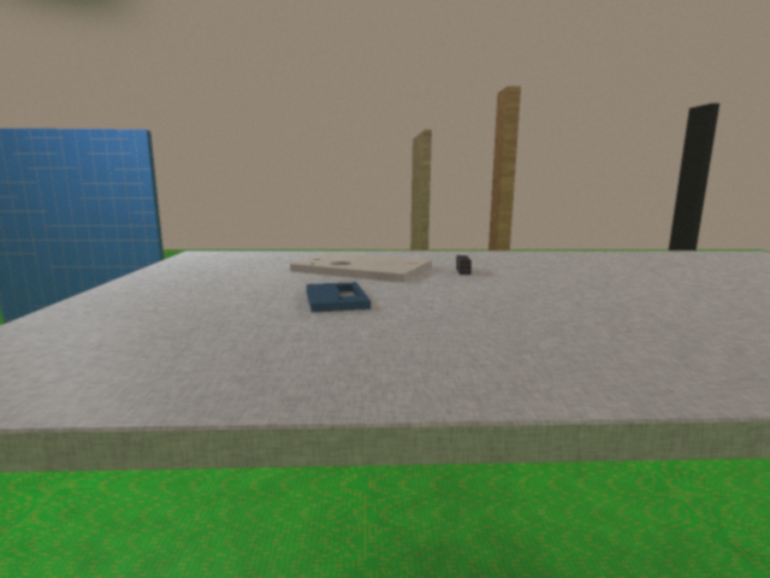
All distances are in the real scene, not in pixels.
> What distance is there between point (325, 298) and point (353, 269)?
About 17 cm.
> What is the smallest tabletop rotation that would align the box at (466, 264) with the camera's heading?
About 2°.
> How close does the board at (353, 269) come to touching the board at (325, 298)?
About 7 cm.
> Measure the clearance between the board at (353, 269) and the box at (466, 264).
About 4 cm.
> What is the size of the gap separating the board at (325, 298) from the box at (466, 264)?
About 19 cm.
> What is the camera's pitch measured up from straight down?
About 77°.
